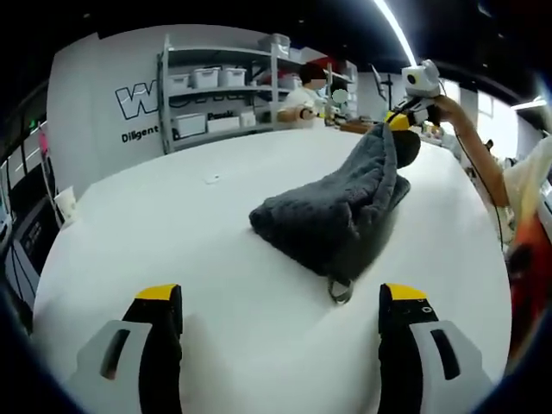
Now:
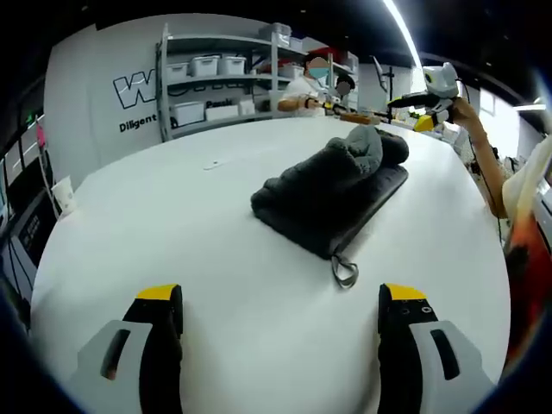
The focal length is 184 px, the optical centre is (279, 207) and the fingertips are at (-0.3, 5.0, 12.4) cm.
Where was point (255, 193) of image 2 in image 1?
[255, 209]
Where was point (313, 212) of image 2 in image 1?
[312, 228]
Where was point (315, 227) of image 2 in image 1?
[313, 242]
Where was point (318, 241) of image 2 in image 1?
[316, 257]
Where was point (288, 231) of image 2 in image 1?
[287, 247]
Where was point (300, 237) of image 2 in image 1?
[298, 253]
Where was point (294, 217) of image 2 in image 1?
[293, 234]
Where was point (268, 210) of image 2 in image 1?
[267, 227]
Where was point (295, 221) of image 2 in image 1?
[293, 237]
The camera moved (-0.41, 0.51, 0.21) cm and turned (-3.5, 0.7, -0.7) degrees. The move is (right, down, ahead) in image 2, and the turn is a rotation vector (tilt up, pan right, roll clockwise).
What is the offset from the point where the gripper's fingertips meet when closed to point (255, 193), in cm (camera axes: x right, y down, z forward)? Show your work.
In image 1: (255, 209)
Lens distortion: small
With the camera's turn undone = (255, 209) rotated by (3.5, -0.7, 0.7) degrees = (253, 197)
Shift in y = 197 − 193 = 4 px, too small to triangulate
Depth by eye ≈ 21.1 cm
Right of the camera = (x − centre x) × depth ÷ focal length = (255 − 279) × 21.1 ÷ 184 = -2.8 cm
Down from the camera = (y − centre y) × depth ÷ focal length = (193 − 207) × 21.1 ÷ 184 = -1.6 cm
From the fingertips = (right, down, depth) − fingertips = (-2.8, -1.6, 21.1) − (-0.3, 5.0, 12.4) = (-2.5, -6.6, 8.7) cm
Between the fingers? no
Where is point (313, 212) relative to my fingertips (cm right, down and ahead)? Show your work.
In image 1: (312, 228)
Lens distortion: small
With the camera's turn undone = (312, 228) rotated by (3.5, -0.7, 0.7) degrees = (309, 217)
Shift in y = 217 − 212 = 5 px, too small to triangulate
Depth by eye ≈ 19.0 cm
Right of the camera = (x − centre x) × depth ÷ focal length = (313 − 279) × 19.0 ÷ 184 = 3.5 cm
Down from the camera = (y − centre y) × depth ÷ focal length = (212 − 207) × 19.0 ÷ 184 = 0.5 cm
From the fingertips = (right, down, depth) − fingertips = (3.5, 0.5, 19.0) − (-0.3, 5.0, 12.4) = (3.8, -4.5, 6.6) cm
Between the fingers? no
